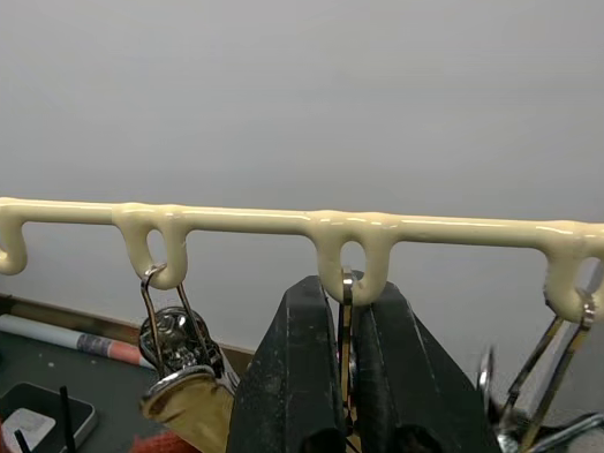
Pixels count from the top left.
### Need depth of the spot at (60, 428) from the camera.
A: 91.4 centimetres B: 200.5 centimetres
A

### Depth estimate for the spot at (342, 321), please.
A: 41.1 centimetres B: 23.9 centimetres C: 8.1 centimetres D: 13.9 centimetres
C

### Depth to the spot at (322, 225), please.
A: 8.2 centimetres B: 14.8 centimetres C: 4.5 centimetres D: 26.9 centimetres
A

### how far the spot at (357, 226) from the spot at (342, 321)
1.7 centimetres

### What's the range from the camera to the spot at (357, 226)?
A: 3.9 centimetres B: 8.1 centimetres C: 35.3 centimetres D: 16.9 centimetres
B

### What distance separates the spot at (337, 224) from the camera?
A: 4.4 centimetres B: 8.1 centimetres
B

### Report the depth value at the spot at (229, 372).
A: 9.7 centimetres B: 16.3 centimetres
A

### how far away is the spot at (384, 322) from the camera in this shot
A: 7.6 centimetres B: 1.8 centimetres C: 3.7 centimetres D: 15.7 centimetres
A

